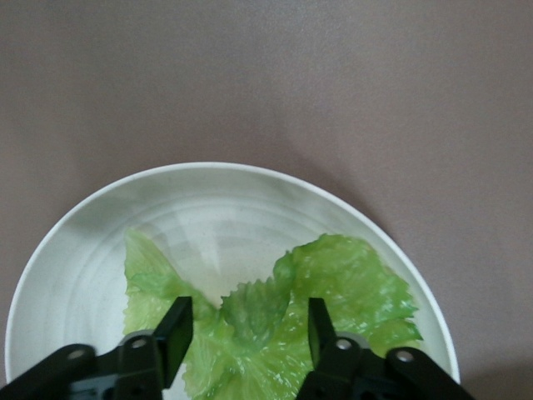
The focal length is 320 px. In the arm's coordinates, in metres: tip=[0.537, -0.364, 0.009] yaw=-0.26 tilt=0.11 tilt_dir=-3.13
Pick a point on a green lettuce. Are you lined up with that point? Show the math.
Green lettuce: pixel (275, 329)
Going straight down, the gripper lands at: (248, 325)
Gap right in the image ≈ 0.013 m
Gap up in the image ≈ 0.000 m
Image right, in the arm's axes = (cos(yaw), sin(yaw)) = (cos(-0.26), sin(-0.26)) = (0.966, -0.257)
Image up, in the arm's axes = (-sin(yaw), cos(yaw)) = (0.257, 0.966)
Move = gap right * image right + gap up * image up = 0.013 * (0.966, -0.257) + 0.000 * (0.257, 0.966) = (0.013, -0.003) m
Target = tip + move = (0.537, -0.364) + (0.013, -0.003) = (0.550, -0.367) m
Distance to move = sqrt(0.013^2 + (-0.003)^2) = 0.013 m
Lined up (within 0.02 m)? 0.013 < 0.02, so yes
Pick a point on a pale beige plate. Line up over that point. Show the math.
Pale beige plate: pixel (92, 250)
Going straight down, the gripper lands at: (248, 325)
Gap right in the image ≈ -0.079 m
Gap up in the image ≈ 0.040 m
Image right, in the arm's axes = (cos(yaw), sin(yaw)) = (cos(-0.26), sin(-0.26)) = (0.966, -0.257)
Image up, in the arm's axes = (-sin(yaw), cos(yaw)) = (0.257, 0.966)
Move = gap right * image right + gap up * image up = -0.079 * (0.966, -0.257) + 0.040 * (0.257, 0.966) = (-0.066, 0.059) m
Target = tip + move = (0.537, -0.364) + (-0.066, 0.059) = (0.471, -0.305) m
Distance to move = sqrt((-0.066)^2 + 0.059^2) = 0.089 m
Lined up already (within 0.02 m)? 0.089 >= 0.02, so no
